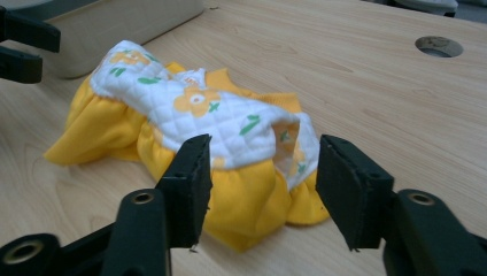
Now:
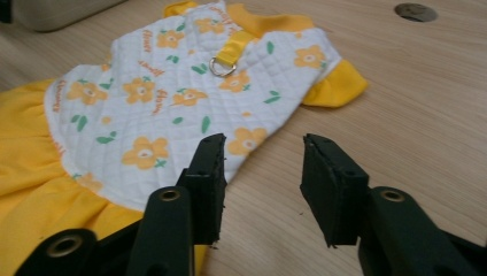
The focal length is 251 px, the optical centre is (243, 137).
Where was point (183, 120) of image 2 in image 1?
hidden
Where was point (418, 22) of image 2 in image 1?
[443, 57]
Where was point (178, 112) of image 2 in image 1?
hidden
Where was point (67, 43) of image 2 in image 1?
hidden
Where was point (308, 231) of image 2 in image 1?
out of view
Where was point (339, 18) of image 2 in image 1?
[357, 56]
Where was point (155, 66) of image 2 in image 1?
hidden
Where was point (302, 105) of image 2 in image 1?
hidden
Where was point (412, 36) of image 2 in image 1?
[437, 73]
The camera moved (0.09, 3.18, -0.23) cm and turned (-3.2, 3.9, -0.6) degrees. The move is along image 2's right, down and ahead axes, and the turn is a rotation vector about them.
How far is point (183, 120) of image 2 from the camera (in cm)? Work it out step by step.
Same point in image 1: hidden, so can't triangulate
Depth ≈ 18.7 cm
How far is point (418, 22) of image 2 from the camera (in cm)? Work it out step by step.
Same point in image 1: (443, 57)
Lens distortion: small
With the camera's turn undone = (443, 57) rotated by (3.2, -3.9, 0.6) degrees = (421, 48)
Parallax in y = 48 - 22 = 26 px
Pixels from centre = 48 - 137 = -89 px
Depth = (focal length · move down - pixels from centre · move ahead) / parallax = (251 · 3.18 - (-89) · (-0.23)) / 26 = (798.18 - 20.47) / 26 = 777.71 / 26 = 29.9 cm
